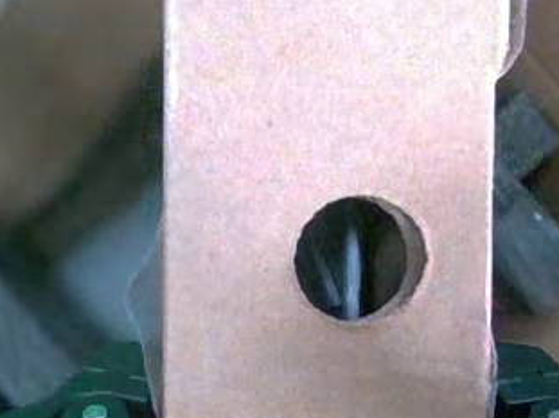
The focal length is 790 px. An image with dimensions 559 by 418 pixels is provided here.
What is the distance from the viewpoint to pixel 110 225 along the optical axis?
0.514 meters

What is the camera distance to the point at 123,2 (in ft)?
1.105

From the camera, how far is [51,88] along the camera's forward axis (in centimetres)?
35.9

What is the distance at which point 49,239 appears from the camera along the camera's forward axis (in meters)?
0.510

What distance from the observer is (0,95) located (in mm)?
320
